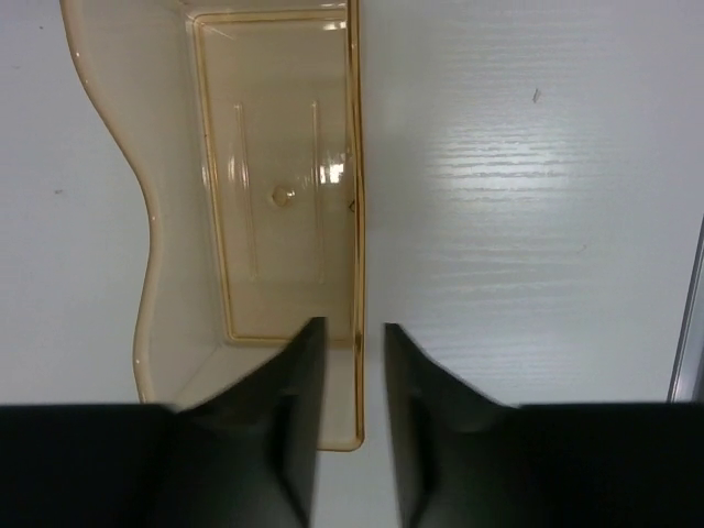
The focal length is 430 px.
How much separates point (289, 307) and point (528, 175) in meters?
0.120

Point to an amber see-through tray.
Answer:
(281,198)

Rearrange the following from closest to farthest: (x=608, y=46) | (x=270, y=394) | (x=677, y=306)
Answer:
(x=270, y=394) → (x=608, y=46) → (x=677, y=306)

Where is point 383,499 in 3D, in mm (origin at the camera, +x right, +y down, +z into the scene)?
(13, 127, 236)

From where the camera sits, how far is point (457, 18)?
161mm

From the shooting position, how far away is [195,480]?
4.1cm

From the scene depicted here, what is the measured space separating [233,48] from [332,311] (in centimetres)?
11.8

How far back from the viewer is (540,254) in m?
0.186

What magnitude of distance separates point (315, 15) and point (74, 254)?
155mm

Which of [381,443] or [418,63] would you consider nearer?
[418,63]

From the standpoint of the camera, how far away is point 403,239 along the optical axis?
18.9cm

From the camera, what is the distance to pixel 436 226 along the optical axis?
0.186m

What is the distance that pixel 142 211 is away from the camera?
196mm

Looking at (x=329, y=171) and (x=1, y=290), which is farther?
(x=1, y=290)

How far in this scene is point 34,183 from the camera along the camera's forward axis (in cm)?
19.6

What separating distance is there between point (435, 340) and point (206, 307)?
0.363ft

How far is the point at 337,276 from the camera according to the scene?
0.197 meters

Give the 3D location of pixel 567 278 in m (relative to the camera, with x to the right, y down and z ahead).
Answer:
(0.090, 0.004, 0.188)

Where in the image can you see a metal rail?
(692, 319)
